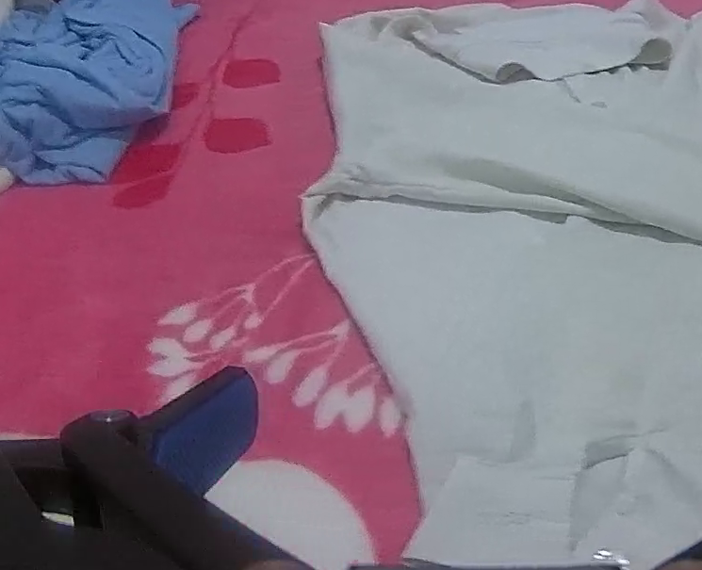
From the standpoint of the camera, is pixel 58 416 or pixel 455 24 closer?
pixel 58 416

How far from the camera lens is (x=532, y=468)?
0.238 meters

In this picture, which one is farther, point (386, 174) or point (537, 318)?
point (386, 174)

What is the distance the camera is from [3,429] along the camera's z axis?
271mm

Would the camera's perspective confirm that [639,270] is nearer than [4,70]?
Yes

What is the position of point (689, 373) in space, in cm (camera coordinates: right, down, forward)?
(14.0, 4.0, 26.9)

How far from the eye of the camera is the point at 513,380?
0.884 feet

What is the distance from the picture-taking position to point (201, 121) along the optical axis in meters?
0.477

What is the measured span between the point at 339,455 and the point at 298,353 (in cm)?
5.5

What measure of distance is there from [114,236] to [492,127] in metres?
0.233

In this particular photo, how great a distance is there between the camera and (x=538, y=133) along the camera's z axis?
1.352ft

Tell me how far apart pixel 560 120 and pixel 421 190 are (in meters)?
0.123

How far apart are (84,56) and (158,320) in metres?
0.269

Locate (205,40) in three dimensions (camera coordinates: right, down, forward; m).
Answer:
(-0.128, -0.201, 0.560)

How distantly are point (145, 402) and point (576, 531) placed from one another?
6.95 inches

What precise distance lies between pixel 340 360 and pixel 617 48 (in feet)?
1.259

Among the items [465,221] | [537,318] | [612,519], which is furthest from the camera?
[465,221]

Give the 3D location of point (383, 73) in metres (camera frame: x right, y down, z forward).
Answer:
(0.020, -0.145, 0.471)

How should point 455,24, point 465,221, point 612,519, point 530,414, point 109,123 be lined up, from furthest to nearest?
point 455,24 → point 109,123 → point 465,221 → point 530,414 → point 612,519

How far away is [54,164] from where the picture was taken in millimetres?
415

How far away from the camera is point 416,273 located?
0.333m

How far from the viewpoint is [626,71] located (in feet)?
1.681

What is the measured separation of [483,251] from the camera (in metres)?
0.345
